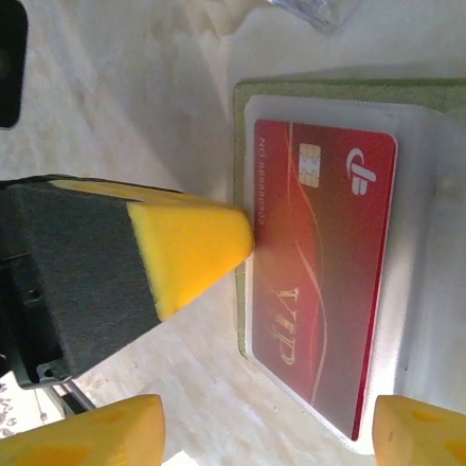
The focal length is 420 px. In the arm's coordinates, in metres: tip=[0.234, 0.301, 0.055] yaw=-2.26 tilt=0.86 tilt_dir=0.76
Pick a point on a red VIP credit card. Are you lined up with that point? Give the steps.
Red VIP credit card: at (325, 266)
Spot straight below the gripper: (355, 362)
Gap right in the image: about -0.012 m
Gap up in the image: about 0.025 m
Image right, in the arm's axes = (cos(yaw), sin(yaw)) = (cos(-2.26), sin(-2.26)) = (-0.636, -0.772)
Image up, in the arm's axes = (-sin(yaw), cos(yaw)) = (0.772, -0.636)
Move = gap right * image right + gap up * image up = -0.012 * (-0.636, -0.772) + 0.025 * (0.772, -0.636) = (0.027, -0.007) m
New position = tip + move = (0.234, 0.301) + (0.027, -0.007) = (0.261, 0.294) m
Distance to move = sqrt(0.027^2 + (-0.007)^2) = 0.028 m
Lined up (within 0.02 m)? 0.028 >= 0.02, so no
